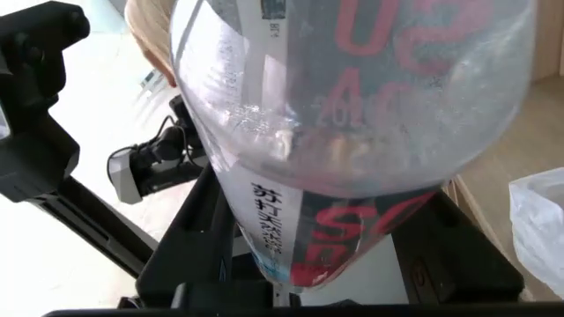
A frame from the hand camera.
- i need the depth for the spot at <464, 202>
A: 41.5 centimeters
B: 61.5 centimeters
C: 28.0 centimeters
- B
